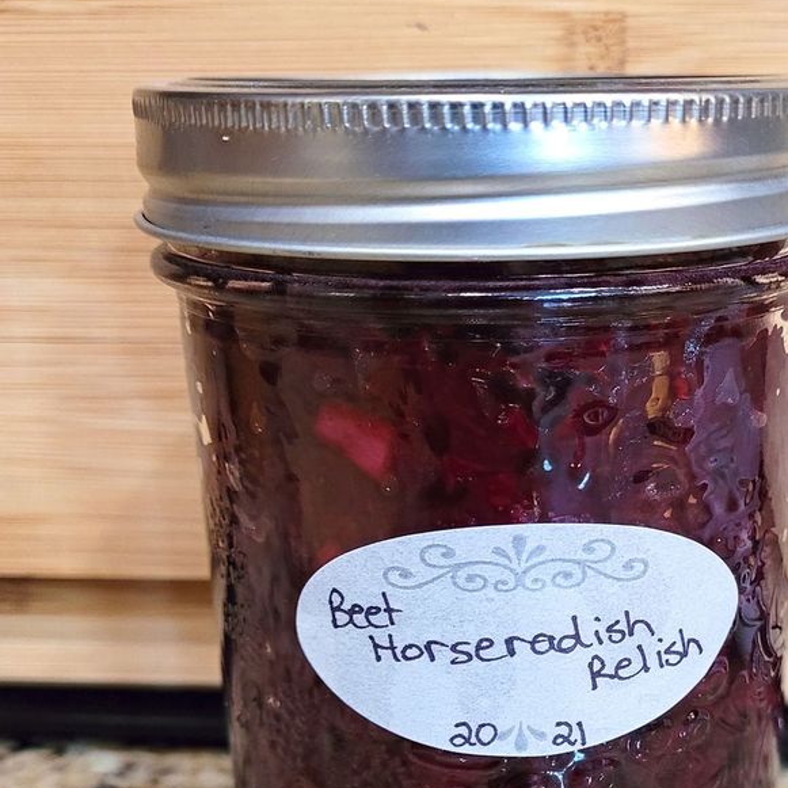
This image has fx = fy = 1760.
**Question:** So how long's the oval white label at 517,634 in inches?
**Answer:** roughly 1.8 in

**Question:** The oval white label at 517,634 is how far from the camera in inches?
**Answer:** roughly 7.4 in

